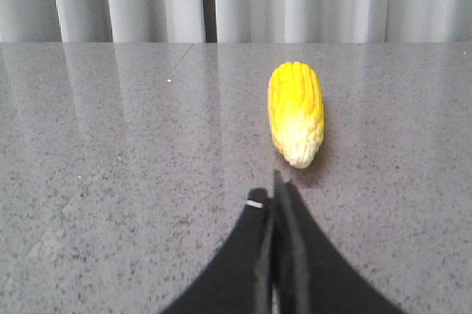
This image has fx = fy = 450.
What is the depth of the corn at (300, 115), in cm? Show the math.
Physical span ≈ 4.5 cm
Edge pixels: (268, 115), (322, 115)
Apparent span = 322 - 268 = 54 px
Depth = focal length × physical span / apparent span = 450 × 4.5 / 54 = 37.5 cm
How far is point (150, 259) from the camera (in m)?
0.25
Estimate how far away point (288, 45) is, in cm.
72.9
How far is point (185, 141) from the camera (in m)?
0.39
